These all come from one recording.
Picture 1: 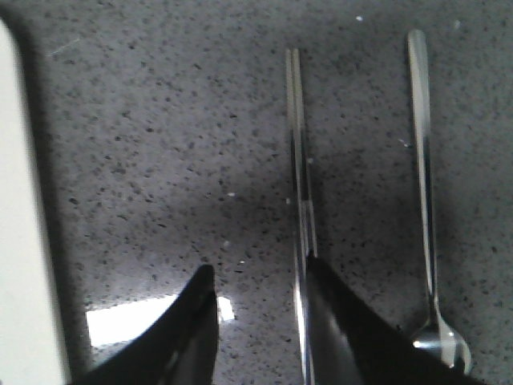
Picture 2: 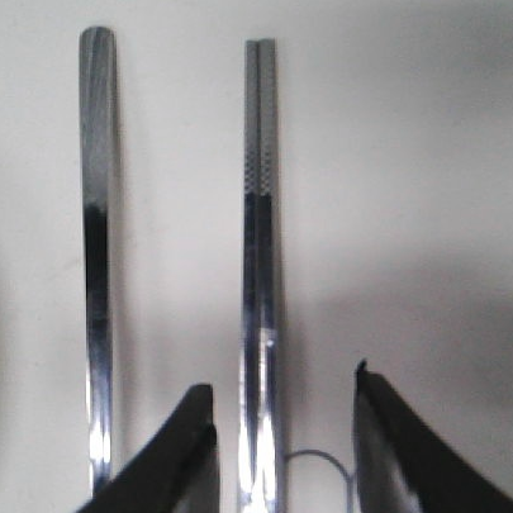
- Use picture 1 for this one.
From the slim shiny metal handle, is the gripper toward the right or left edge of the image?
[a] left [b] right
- [a]
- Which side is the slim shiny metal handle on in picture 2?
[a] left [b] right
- [a]
